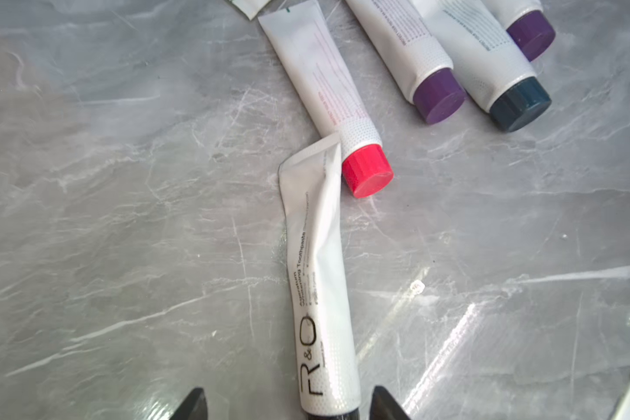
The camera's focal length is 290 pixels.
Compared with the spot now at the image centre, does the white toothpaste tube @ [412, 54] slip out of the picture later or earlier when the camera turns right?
Later
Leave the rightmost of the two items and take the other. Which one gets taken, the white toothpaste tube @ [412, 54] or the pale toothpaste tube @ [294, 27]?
The pale toothpaste tube
